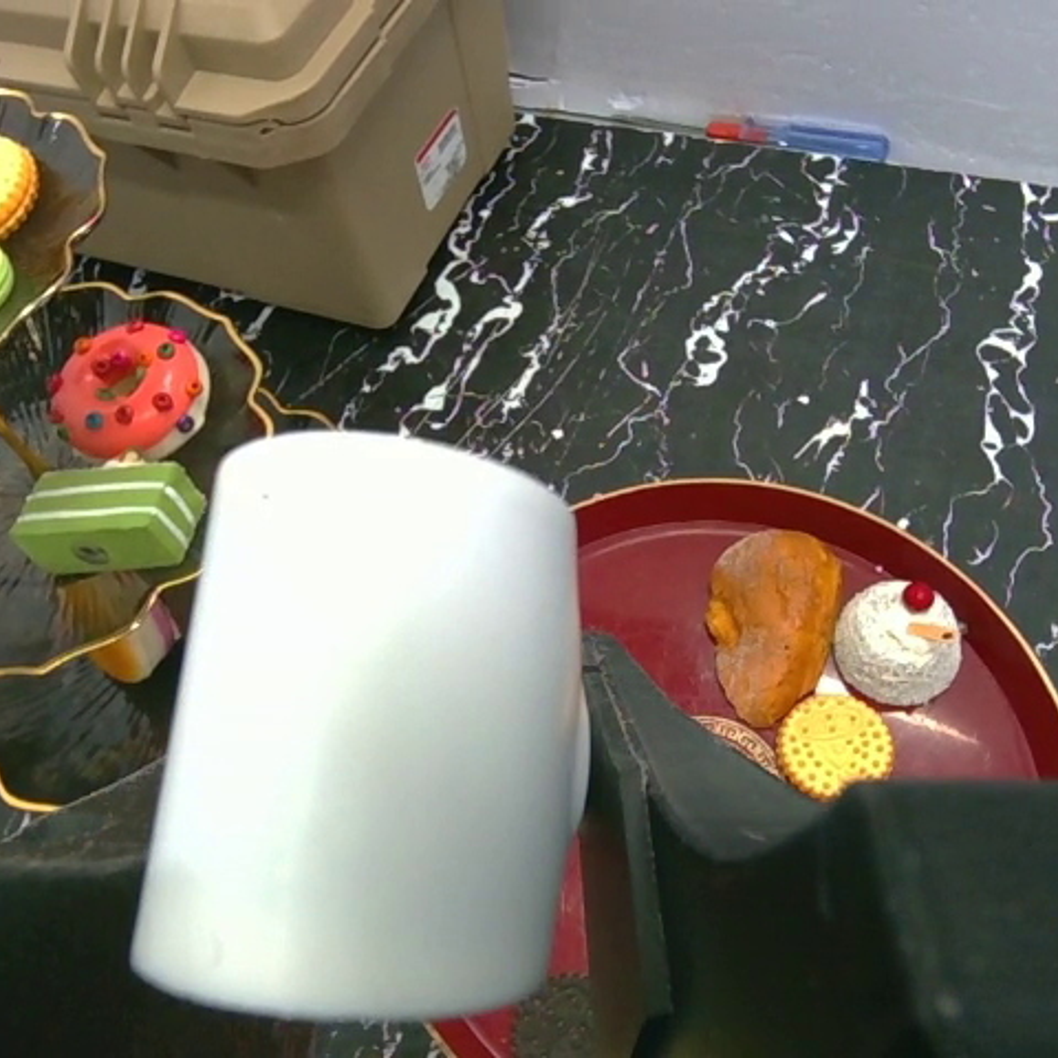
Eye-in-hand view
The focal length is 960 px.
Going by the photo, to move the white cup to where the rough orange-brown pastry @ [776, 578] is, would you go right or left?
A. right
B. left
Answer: A. right
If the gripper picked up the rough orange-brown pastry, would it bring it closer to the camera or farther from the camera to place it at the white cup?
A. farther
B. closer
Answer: B. closer
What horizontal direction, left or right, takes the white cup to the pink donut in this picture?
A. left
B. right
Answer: A. left
